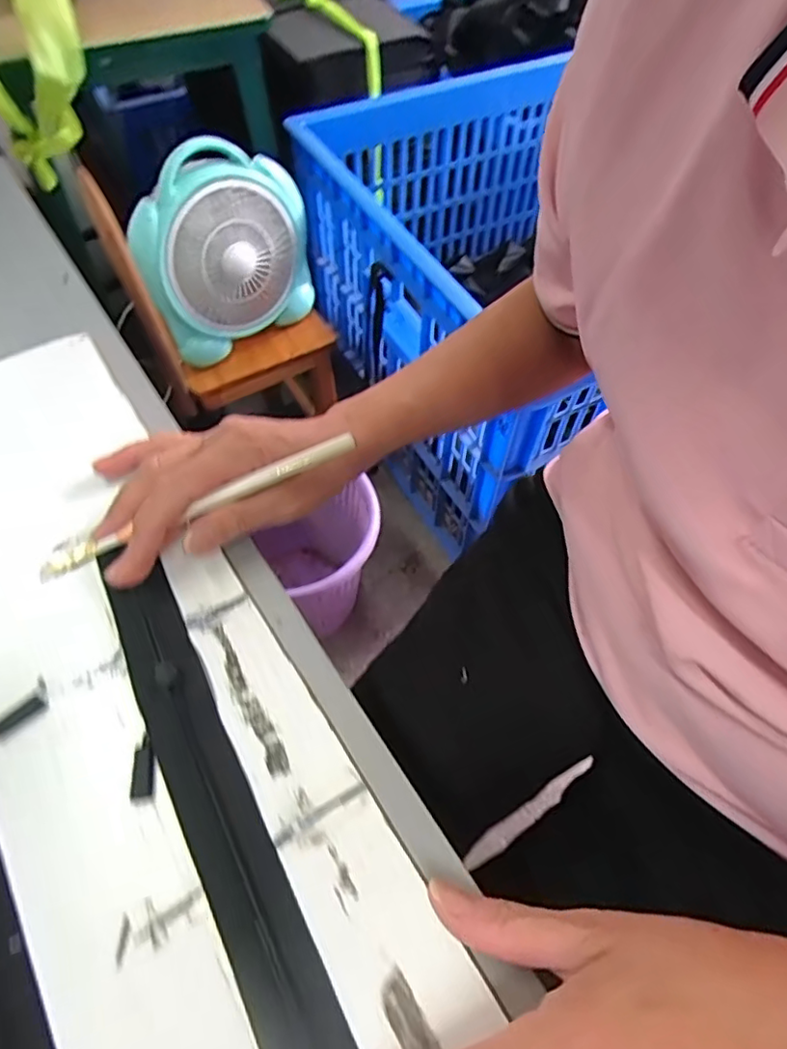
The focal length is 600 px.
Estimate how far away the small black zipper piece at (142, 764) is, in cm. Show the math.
Endpoints: (146, 733), (140, 803)
Physical span ≈ 3.2 cm
Apparent span = sqrt((146 - 140)^2 + (803 - 733)^2) = 70 px
Depth = focal length * physical span / apparent span = 600 * 3.2 / 70 = 27.4 cm
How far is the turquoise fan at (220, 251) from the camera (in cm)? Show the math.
Endpoints: (192, 137), (287, 326)
Physical span ≈ 27.7 cm
Apparent span = sqrt((287 - 192)^2 + (326 - 137)^2) = 212 px
Depth = focal length * physical span / apparent span = 600 * 27.7 / 212 = 78.4 cm
